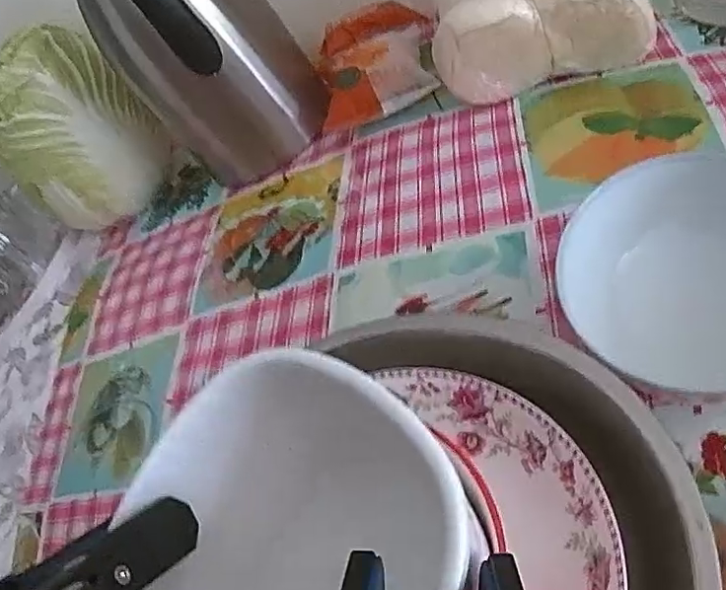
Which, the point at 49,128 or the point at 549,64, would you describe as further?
the point at 49,128

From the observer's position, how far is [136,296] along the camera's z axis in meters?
0.477

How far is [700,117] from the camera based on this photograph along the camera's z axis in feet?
1.007

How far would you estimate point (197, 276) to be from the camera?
44.5 cm

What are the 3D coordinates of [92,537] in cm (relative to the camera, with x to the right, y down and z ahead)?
(-8.1, 6.6, 15.4)

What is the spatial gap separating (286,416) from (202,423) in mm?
27

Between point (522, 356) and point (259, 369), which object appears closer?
point (259, 369)

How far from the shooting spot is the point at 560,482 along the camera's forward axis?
19.0 cm

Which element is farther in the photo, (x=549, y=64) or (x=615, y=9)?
(x=549, y=64)

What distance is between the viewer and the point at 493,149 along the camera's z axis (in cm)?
36.7

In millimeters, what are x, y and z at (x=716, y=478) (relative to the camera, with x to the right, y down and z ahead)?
(140, 68, 202)

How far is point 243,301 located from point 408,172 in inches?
5.46

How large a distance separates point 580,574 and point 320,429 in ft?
0.327

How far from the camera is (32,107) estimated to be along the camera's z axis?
439 mm

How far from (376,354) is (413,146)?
0.206m

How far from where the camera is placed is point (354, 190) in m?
0.412

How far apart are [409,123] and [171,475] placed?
32.8 centimetres

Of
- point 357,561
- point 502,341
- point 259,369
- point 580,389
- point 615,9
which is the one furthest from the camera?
point 615,9

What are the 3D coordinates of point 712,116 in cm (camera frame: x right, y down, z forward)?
(19.9, -11.4, 30.4)

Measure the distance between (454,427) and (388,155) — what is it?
0.241 metres

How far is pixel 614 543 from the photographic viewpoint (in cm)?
15.8

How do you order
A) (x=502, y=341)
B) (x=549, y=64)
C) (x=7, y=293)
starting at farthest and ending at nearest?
(x=7, y=293), (x=549, y=64), (x=502, y=341)

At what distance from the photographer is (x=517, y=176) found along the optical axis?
347 mm
